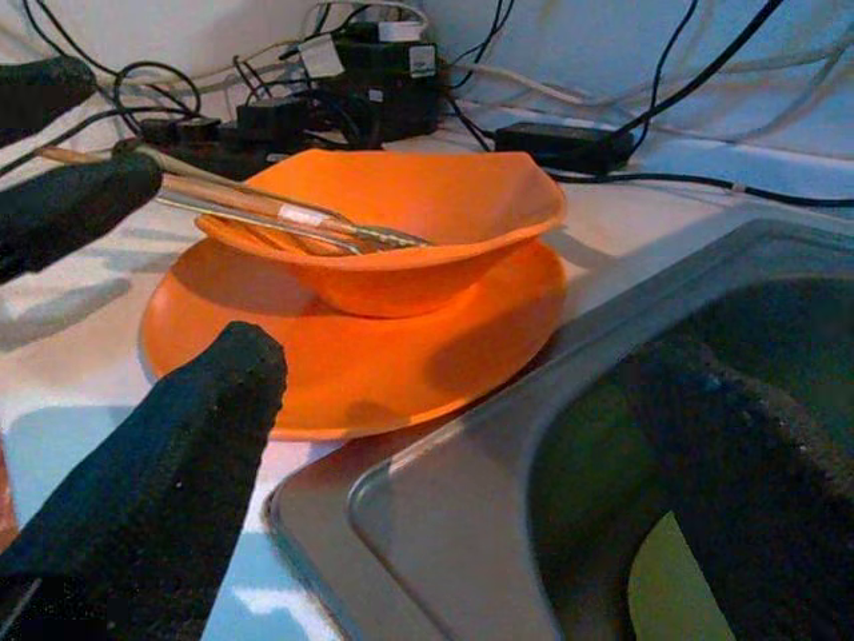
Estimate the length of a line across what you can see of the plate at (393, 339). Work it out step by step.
Physical size ≈ 19.3 cm
Endpoints: (141, 338), (546, 341)
Size in pixels = √((546 - 141)² + (341 - 338)²) = 405 px
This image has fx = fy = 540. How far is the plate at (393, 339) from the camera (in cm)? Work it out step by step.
Depth = focal length · physical size / size in pixels = 540 · 19.3 / 405 = 25.7 cm
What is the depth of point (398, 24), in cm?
63.4
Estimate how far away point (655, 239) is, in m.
0.387
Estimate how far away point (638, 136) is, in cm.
51.7
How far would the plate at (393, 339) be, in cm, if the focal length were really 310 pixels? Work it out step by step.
Depth = focal length · physical size / size in pixels = 310 · 19.3 / 405 = 14.8 cm
